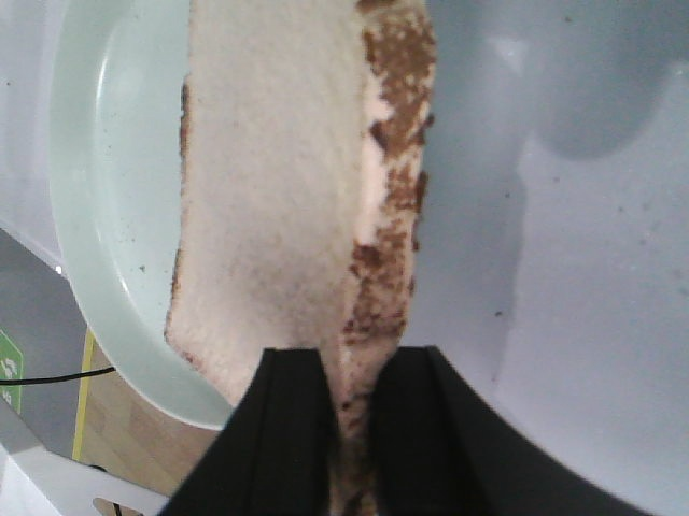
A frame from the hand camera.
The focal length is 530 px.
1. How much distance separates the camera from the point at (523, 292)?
The depth is 13.2 centimetres.
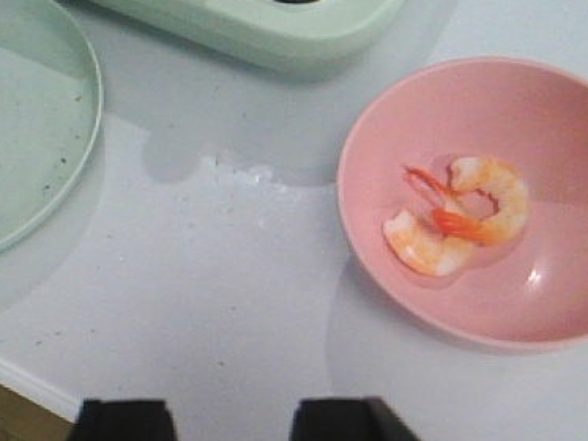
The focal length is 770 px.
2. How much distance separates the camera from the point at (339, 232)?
The depth is 37.8 centimetres.
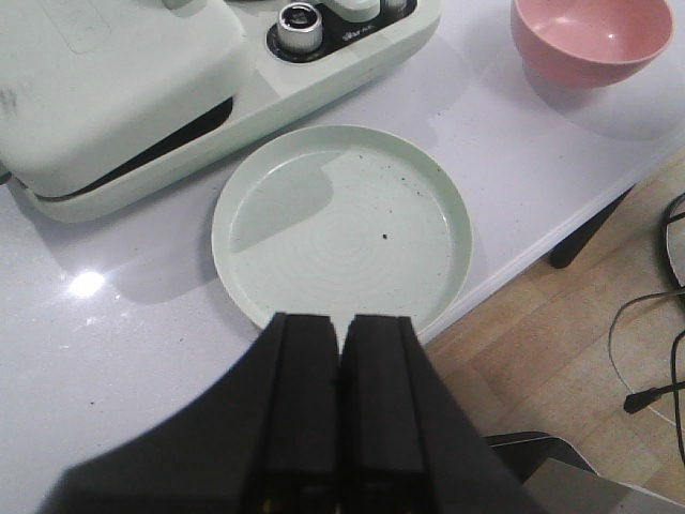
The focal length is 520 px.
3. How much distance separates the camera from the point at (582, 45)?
The depth is 48.3 centimetres.
